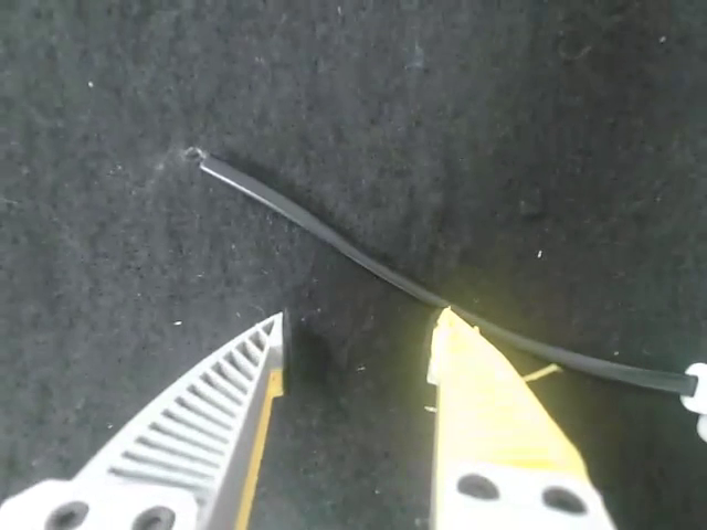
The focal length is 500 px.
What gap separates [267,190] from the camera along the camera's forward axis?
128 millimetres

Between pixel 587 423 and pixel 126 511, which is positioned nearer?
pixel 126 511

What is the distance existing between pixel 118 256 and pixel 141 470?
0.218 ft

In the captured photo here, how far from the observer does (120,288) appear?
130 mm

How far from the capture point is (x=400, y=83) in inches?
4.98

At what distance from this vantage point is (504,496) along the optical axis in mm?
72

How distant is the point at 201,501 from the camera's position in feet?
0.239

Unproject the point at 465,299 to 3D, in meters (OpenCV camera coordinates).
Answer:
(0.032, 0.011, 0.128)

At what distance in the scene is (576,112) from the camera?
4.88 inches

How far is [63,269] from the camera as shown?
130mm

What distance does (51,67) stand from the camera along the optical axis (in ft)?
0.421

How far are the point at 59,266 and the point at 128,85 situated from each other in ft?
0.163

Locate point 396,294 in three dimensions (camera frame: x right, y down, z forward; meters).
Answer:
(0.014, 0.009, 0.129)

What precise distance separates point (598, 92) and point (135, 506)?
0.130m

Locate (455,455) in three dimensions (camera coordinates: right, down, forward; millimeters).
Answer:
(19, 32, 82)

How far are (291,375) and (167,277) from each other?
0.041 metres

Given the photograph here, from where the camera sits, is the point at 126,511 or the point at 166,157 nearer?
the point at 126,511

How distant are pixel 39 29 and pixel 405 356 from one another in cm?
12.6

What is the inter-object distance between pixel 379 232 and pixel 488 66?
0.162 feet

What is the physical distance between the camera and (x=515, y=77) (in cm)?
12.3

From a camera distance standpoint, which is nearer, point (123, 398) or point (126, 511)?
point (126, 511)
